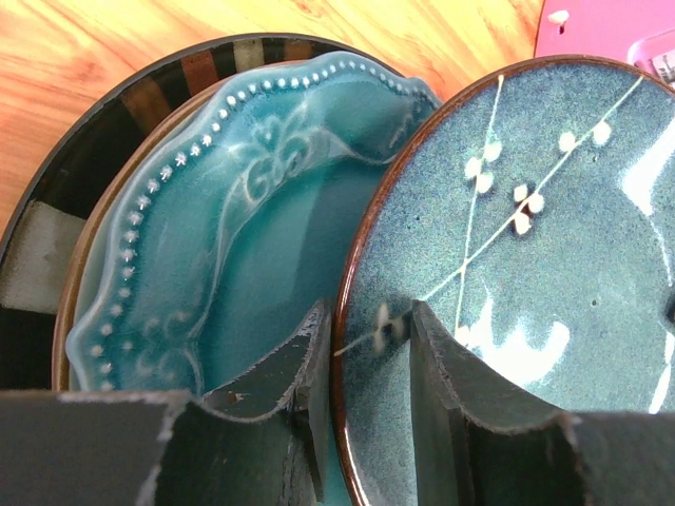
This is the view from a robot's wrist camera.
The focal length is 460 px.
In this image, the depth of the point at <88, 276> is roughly 107 mm.
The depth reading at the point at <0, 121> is 130 mm.
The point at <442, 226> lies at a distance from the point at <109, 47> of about 118 mm.
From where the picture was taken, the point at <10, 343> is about 108 mm away.
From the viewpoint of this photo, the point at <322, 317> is 125 mm away.
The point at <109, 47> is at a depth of 148 mm.
